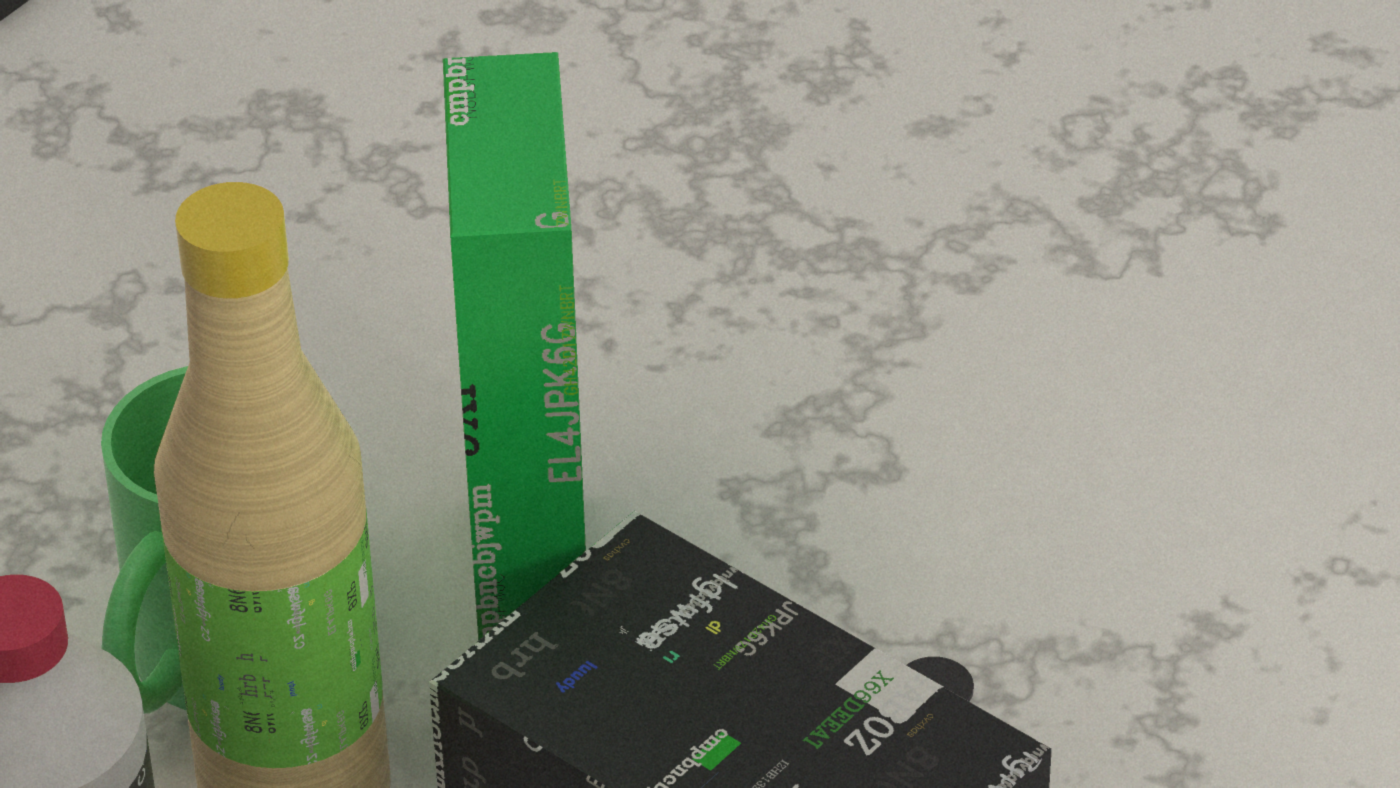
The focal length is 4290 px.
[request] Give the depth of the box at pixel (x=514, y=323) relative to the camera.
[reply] 1.27 metres
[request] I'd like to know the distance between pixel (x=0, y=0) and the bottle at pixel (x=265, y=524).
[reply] 0.46 metres
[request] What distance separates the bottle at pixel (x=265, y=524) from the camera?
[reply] 1.22 metres
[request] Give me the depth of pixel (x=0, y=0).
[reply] 1.62 metres
